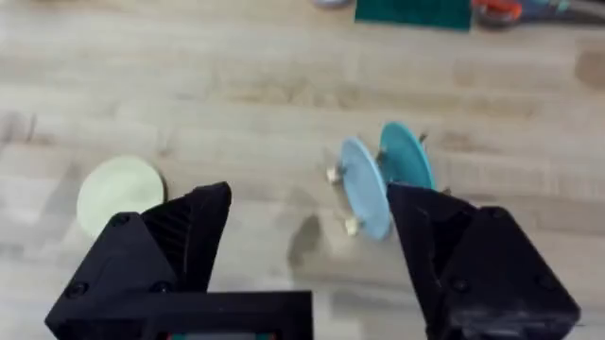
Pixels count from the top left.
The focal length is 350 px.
**Verify: the surface at x=40, y=35 has smaller depth from the camera than the light blue plate at x=364, y=187. Write 1 for yes and 0 for no.**
0

**distance camera the surface at x=90, y=56
(in inches)**
20.2

**Which one's further back, the surface at x=466, y=115 or the surface at x=14, y=50?**
surface at x=14, y=50

**From where this photo was taken, how far away is the surface at x=271, y=39 in inches?**
19.7

**What's the depth to the surface at x=176, y=90 in inches?**
19.2

**Checking: how far is the light blue plate at x=364, y=187 from the surface at x=262, y=170 in inches?**
5.7

